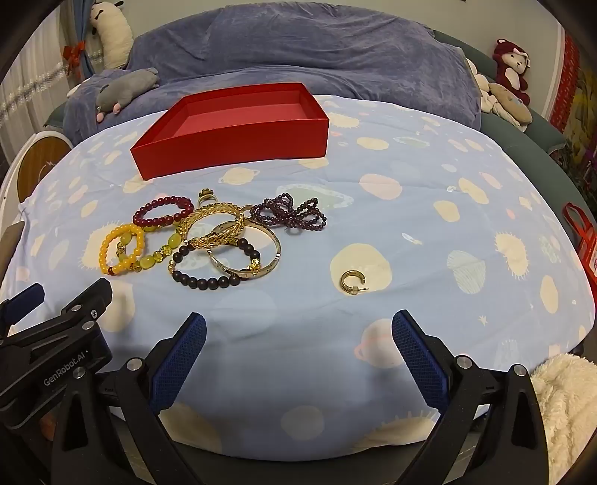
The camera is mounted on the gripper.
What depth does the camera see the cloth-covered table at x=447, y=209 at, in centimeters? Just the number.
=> 21.4
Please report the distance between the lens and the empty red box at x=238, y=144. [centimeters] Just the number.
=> 23.3
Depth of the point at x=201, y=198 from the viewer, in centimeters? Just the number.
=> 20.9
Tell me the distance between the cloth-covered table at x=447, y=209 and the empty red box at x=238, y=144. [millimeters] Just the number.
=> 242
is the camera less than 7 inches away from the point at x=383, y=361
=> Yes
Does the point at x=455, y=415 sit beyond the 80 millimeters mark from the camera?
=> No
